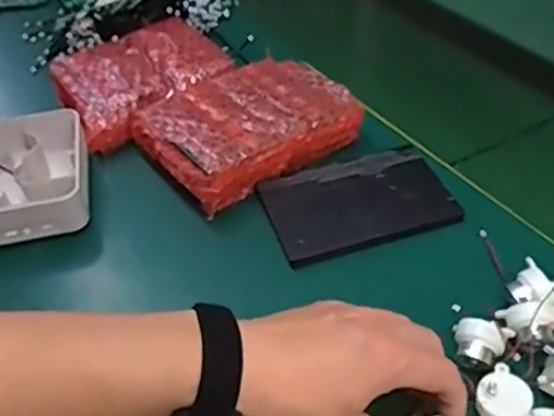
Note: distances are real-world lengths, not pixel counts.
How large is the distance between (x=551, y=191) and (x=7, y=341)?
0.53 metres

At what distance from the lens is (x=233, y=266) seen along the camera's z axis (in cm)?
63.0

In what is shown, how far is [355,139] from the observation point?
622mm

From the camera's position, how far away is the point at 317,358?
352mm

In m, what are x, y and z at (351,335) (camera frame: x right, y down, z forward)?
(0.040, 0.069, 0.365)

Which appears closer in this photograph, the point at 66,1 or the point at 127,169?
the point at 127,169

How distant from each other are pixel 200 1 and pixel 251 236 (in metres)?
0.30

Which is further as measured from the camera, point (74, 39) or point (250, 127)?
point (74, 39)

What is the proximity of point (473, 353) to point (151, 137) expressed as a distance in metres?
0.33

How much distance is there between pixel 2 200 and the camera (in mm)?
580

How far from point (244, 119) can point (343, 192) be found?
0.358ft

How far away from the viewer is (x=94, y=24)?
0.72 meters

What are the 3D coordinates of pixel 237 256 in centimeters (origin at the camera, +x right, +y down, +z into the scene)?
(-3.7, 4.5, 63.0)

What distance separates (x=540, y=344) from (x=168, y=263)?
12.49 inches

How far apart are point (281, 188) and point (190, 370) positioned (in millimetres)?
269

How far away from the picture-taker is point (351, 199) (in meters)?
0.57

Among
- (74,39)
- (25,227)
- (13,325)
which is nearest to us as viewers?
(13,325)

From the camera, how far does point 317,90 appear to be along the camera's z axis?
636 mm

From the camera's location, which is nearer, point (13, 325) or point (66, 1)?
point (13, 325)

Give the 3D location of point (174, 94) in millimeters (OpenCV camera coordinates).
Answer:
(-96, -106, 635)

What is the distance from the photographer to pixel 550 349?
17.18 inches

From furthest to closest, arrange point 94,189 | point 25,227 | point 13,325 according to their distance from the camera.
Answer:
point 94,189
point 25,227
point 13,325

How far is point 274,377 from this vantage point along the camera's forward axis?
0.34 m
